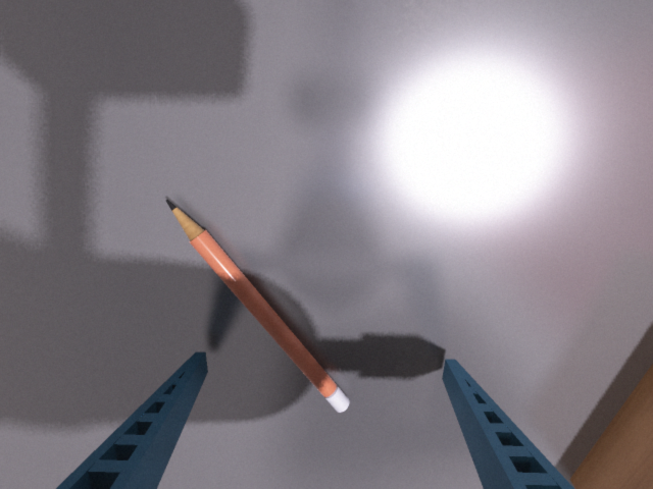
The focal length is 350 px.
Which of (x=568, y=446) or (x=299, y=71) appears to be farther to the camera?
(x=568, y=446)

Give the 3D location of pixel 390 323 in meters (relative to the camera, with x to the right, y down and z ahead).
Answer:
(0.026, 0.033, 0.145)

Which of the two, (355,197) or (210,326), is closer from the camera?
(355,197)

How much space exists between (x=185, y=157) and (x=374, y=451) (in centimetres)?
15.9

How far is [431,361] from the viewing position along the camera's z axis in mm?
151

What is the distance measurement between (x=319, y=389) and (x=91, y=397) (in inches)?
4.23

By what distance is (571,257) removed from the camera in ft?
0.435

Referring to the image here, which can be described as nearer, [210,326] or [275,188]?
[275,188]

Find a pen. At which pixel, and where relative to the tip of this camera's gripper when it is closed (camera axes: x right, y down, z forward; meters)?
[260, 309], offset (-0.025, -0.025, -0.010)

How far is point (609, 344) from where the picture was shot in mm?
147

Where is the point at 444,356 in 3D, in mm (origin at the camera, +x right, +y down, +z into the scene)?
(51, 48, 150)

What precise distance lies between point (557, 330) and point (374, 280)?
79 mm

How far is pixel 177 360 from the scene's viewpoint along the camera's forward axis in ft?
0.504

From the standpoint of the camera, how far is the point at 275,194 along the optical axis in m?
0.126

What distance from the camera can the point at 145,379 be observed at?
0.158 meters

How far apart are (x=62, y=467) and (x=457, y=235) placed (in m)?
0.224

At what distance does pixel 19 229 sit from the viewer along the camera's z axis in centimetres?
13.3

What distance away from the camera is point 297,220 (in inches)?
5.10
